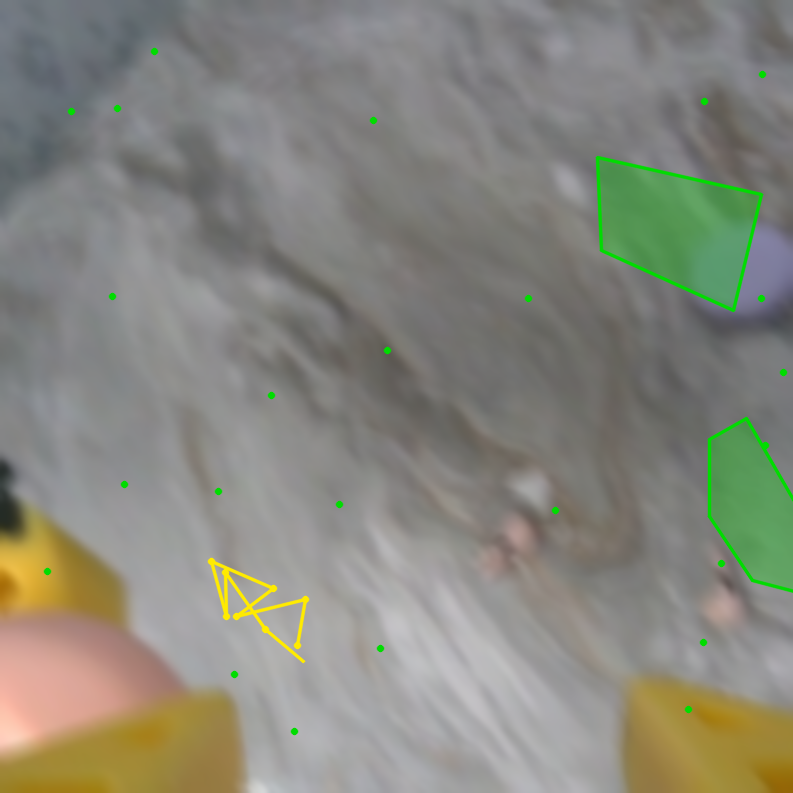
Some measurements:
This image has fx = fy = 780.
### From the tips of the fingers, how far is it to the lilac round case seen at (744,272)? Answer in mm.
317

